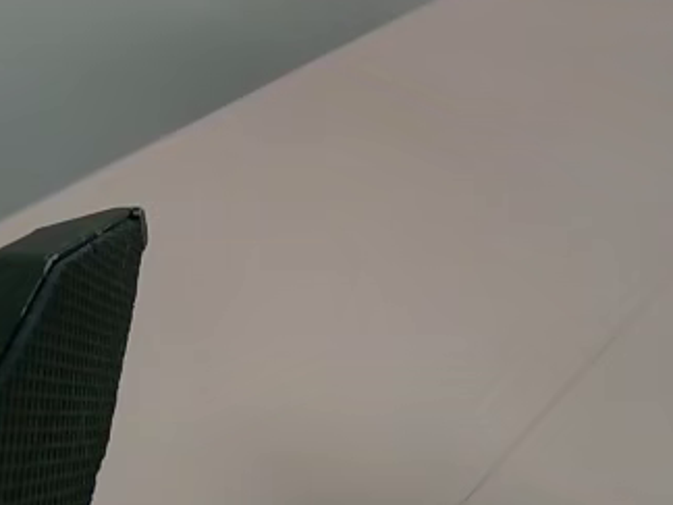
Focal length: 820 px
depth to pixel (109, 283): 89 millimetres
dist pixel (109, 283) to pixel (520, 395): 305 millimetres
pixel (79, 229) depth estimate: 88 millimetres
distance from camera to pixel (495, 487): 333 millimetres
